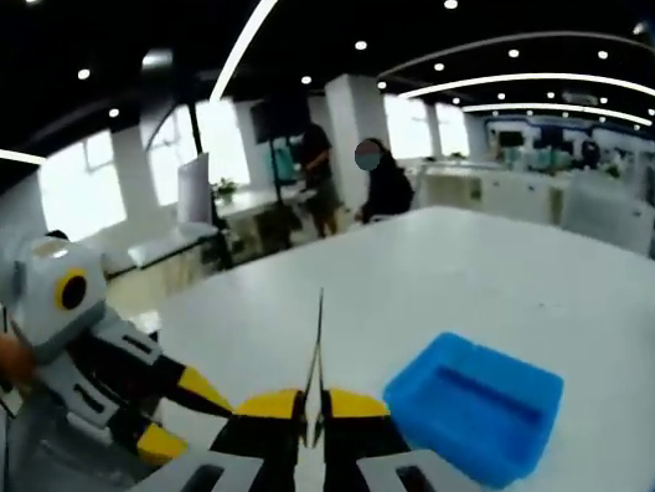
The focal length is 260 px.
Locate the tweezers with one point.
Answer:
(316, 341)

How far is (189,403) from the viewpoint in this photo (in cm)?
13.7

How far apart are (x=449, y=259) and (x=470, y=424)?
44.8 centimetres

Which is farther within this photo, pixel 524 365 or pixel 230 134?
pixel 230 134

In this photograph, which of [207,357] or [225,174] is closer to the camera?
[207,357]

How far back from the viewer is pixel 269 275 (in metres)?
0.654

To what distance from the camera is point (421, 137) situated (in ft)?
16.820

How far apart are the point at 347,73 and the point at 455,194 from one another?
94.42 inches

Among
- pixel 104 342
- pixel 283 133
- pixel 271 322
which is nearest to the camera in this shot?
pixel 104 342

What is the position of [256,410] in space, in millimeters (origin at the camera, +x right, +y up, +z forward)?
(-23, -55, 74)

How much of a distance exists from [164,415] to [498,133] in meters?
5.741

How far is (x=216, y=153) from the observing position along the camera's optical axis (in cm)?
379.3

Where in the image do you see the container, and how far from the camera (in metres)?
(475, 404), 0.221 metres

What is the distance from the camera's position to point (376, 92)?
3761 mm

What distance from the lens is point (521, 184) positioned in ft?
6.465

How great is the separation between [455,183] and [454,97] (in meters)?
3.364

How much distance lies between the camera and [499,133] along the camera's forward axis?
400.3 centimetres

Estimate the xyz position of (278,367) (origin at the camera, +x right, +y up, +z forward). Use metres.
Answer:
(-0.067, -0.170, 0.338)

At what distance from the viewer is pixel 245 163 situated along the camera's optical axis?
160.94 inches
